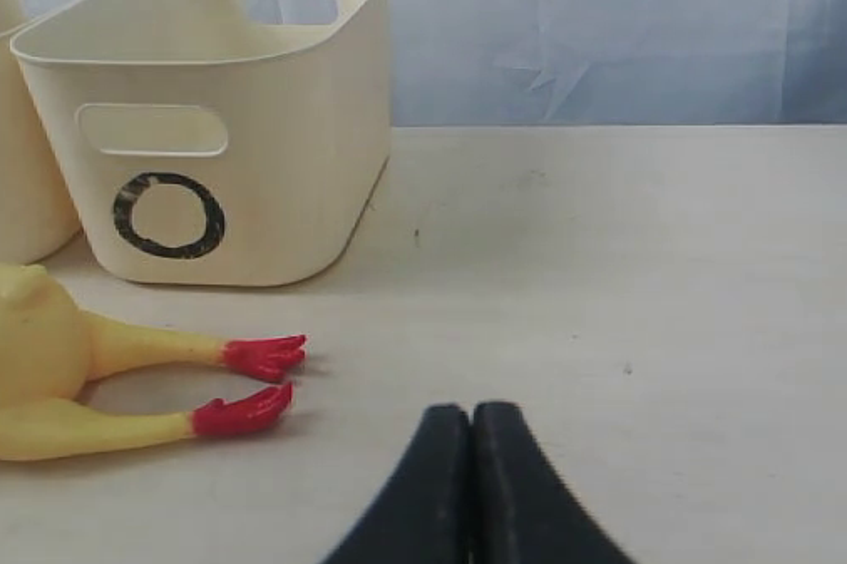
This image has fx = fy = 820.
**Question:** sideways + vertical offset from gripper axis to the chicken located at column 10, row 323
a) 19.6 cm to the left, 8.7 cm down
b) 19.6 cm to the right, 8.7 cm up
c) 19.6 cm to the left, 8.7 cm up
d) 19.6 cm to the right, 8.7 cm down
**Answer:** a

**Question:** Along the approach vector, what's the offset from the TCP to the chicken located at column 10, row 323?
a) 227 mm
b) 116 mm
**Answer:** a

